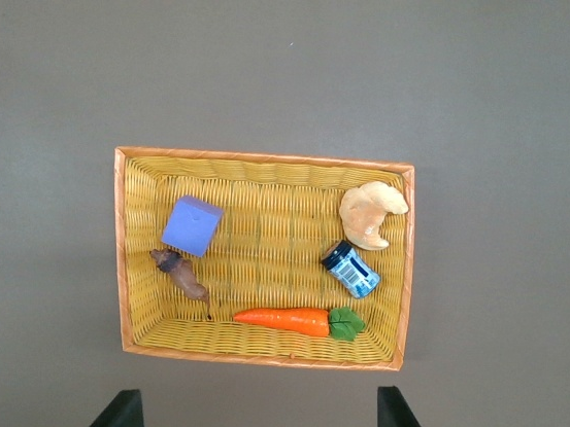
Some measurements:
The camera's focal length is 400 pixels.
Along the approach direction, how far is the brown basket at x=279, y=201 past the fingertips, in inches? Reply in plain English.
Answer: In the pointing direction, the distance still to close between the jaws and the brown basket at x=279, y=201 is 16.8 inches.
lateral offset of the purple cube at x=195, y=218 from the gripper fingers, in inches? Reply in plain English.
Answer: Compared with the fingertips, the purple cube at x=195, y=218 sits off to the side by 4.2 inches left.
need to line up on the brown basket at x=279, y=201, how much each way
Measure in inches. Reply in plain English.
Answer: Aligning the claw with the brown basket at x=279, y=201 in the gripper frame takes 0.1 inches right and 3.1 inches up.
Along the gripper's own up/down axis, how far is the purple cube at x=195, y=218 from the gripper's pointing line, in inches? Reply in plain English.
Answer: Looking through the wrist camera, the vertical separation between the gripper's forward line and the purple cube at x=195, y=218 is 2.2 inches up.
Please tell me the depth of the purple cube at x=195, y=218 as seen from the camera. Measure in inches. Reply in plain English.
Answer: The range from the camera to the purple cube at x=195, y=218 is 20.7 inches.
